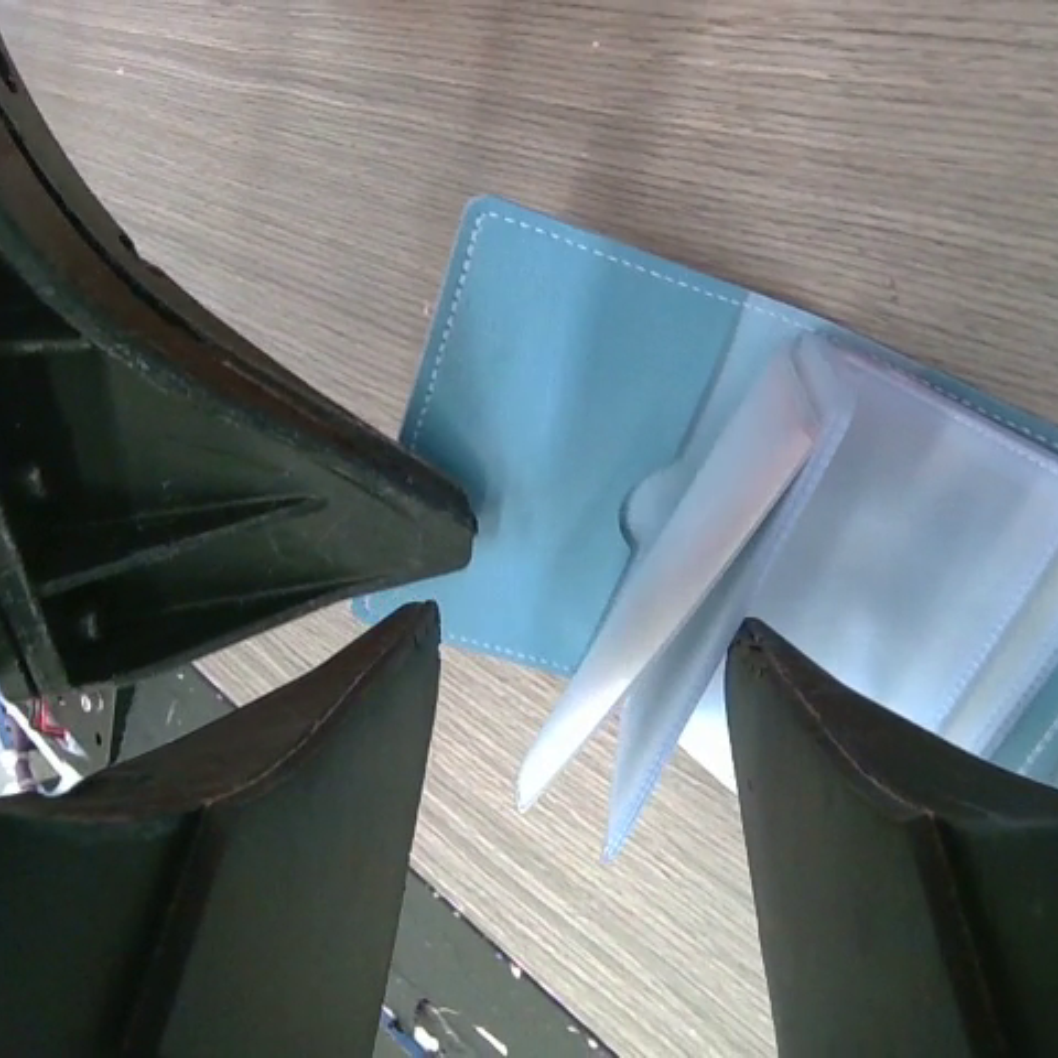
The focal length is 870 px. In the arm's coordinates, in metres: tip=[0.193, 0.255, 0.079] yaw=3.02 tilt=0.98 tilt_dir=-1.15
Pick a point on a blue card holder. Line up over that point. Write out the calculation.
Blue card holder: at (583, 353)
Going straight down, the gripper lands at: (594, 628)
Error right in the image ~ -0.021 m
Error up in the image ~ 0.051 m
Image right, in the arm's axes = (cos(yaw), sin(yaw)) = (cos(3.02), sin(3.02)) = (-0.993, 0.121)
Image up, in the arm's axes = (-sin(yaw), cos(yaw)) = (-0.121, -0.993)
Move = error right * image right + error up * image up = -0.021 * (-0.993, 0.121) + 0.051 * (-0.121, -0.993) = (0.015, -0.053) m
Goal = tip + move = (0.193, 0.255) + (0.015, -0.053) = (0.208, 0.202) m
Distance to move = sqrt(0.015**2 + (-0.053)**2) = 0.055 m
Lined up before moving (within 0.02 m)? 0.055 >= 0.02, so no
